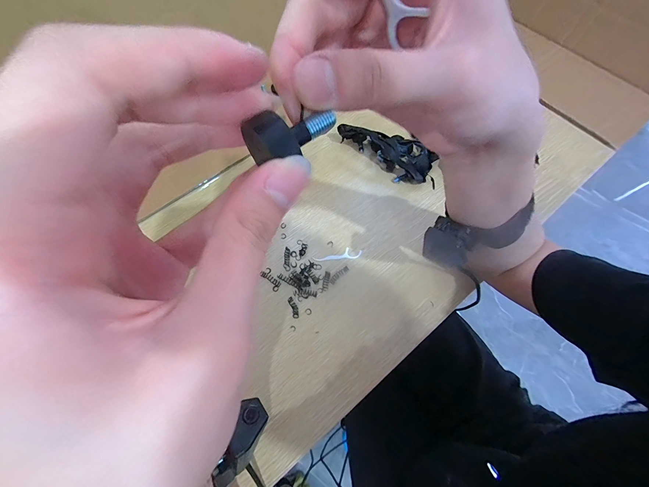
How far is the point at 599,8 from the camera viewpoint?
50.0cm

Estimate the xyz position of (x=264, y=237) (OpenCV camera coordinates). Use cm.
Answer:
(-1.9, -0.2, 8.6)

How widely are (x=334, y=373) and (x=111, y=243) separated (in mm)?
308

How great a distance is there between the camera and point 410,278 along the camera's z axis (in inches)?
15.05

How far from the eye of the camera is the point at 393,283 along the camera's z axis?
38.0 centimetres

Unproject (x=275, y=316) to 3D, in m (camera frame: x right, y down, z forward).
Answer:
(-0.063, 0.096, 0.362)

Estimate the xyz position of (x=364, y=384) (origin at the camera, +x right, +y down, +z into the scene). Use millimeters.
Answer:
(48, 169, 330)

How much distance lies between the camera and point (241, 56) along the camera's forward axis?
0.073 metres

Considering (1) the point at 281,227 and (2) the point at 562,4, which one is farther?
(2) the point at 562,4

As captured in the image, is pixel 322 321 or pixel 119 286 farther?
pixel 322 321

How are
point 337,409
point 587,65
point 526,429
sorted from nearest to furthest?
point 337,409 < point 526,429 < point 587,65

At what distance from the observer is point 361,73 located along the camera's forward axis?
0.096 meters

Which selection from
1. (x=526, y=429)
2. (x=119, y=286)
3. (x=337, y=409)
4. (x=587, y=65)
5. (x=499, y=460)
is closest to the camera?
(x=119, y=286)

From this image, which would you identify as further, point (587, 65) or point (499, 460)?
point (587, 65)

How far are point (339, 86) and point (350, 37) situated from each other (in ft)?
0.169

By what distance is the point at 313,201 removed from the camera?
1.435ft

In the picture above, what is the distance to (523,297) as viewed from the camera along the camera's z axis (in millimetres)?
307

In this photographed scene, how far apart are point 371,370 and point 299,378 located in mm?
89

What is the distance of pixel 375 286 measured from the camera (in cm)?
37.8

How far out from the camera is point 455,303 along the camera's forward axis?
1.220 feet

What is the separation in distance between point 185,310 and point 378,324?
0.321 metres

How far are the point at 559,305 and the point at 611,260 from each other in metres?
1.312

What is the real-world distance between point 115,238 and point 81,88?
0.047 metres
